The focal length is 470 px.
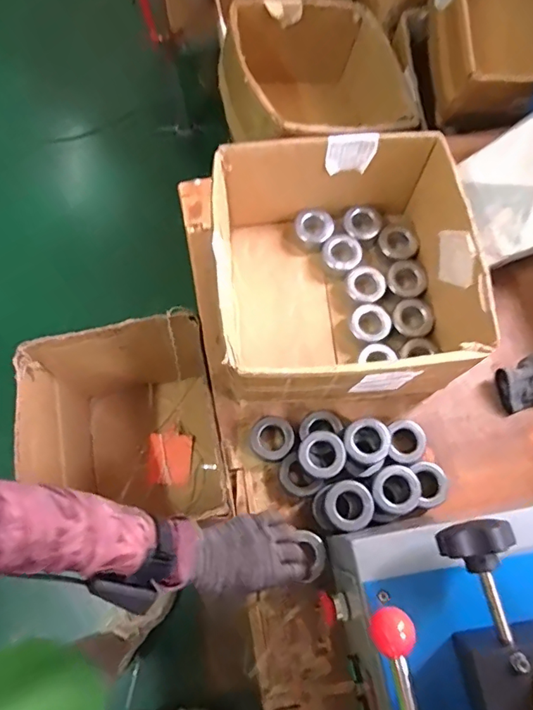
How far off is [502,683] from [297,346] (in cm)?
48.9

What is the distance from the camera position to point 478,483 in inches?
25.95

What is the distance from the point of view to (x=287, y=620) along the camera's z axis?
62.6 centimetres

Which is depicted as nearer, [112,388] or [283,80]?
[112,388]

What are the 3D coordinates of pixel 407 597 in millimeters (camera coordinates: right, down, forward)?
(135, 233, 455)

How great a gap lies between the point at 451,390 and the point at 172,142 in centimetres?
147.6

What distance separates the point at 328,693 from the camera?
1.969 ft

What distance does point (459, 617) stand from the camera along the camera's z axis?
440mm

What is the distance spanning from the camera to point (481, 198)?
726mm

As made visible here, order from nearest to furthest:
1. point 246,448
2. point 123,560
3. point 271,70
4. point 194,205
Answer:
point 123,560 < point 246,448 < point 194,205 < point 271,70

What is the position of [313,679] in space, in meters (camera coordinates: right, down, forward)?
(0.060, 0.413, 0.605)

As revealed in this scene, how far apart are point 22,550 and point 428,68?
987 millimetres

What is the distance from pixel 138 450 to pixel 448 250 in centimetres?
71.1

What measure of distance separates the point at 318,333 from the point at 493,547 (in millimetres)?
423

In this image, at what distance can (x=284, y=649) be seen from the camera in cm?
61.4

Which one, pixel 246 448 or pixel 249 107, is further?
pixel 249 107

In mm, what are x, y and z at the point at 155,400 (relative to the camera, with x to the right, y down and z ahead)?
(-237, 97, 1015)

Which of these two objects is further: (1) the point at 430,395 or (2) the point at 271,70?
(2) the point at 271,70

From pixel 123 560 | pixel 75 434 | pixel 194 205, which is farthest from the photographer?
pixel 75 434

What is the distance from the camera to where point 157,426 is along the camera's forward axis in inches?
39.33

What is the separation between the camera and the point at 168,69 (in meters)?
1.494

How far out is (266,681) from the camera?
0.602 m

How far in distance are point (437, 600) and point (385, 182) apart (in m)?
0.540
